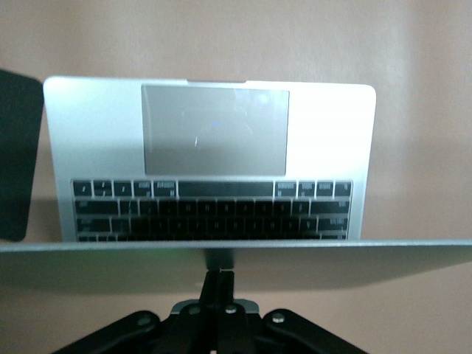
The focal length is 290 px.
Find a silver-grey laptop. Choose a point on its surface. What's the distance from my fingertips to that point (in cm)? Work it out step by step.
Where the fingertips would meet: pixel (220, 288), depth: about 16.4 cm
Silver-grey laptop: pixel (161, 160), depth: about 27.0 cm
Forward = object depth - fingertip depth = 27.0 - 16.4 = 10.6 cm
Right of the fingertips: about -6.2 cm
Down from the fingertips: about -8.1 cm
Total distance = sqrt(forward^2 + right^2 + down^2) = sqrt(10.6^2 + (-6.2)^2 + (-8.1)^2) = 14.7 cm
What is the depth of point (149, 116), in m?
0.261
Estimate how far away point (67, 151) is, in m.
0.263
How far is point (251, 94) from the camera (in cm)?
26.4
